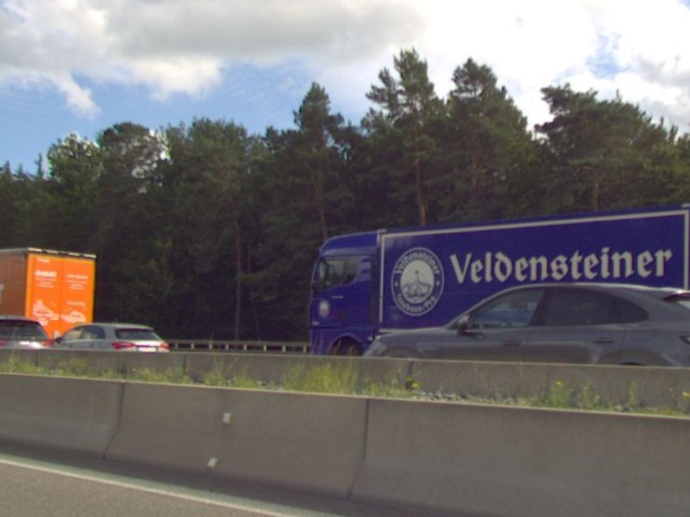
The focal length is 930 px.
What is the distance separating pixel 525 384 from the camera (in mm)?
7891

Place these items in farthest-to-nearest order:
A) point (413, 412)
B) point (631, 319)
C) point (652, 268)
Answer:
point (652, 268) > point (631, 319) > point (413, 412)

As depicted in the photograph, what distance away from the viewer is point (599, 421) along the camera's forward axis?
6051 millimetres

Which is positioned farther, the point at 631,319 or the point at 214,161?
the point at 214,161

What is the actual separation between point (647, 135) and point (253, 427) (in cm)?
5593

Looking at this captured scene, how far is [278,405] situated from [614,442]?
10.7 feet

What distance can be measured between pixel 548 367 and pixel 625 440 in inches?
76.5

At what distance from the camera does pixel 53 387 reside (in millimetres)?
10780

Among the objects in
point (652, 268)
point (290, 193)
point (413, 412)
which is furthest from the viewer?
point (290, 193)

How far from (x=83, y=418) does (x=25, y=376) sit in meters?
2.44

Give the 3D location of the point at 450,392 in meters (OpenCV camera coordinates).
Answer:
(0.97, 1.19, 8.38)

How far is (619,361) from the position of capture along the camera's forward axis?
29.1 ft

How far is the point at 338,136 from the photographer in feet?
214

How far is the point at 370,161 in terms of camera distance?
7089 cm

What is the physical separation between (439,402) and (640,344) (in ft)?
7.20

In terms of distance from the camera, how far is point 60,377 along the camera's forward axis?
36.9ft

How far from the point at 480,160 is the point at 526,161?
296 cm

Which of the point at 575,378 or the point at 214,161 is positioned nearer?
the point at 575,378

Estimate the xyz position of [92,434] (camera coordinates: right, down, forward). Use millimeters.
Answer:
(-2705, 1845, 9946)

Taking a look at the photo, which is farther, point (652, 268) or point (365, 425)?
point (652, 268)

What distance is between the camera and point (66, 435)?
34.0 feet

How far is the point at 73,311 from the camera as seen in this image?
32513 mm

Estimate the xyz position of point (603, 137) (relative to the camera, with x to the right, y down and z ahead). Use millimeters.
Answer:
(14261, -6434, 50942)
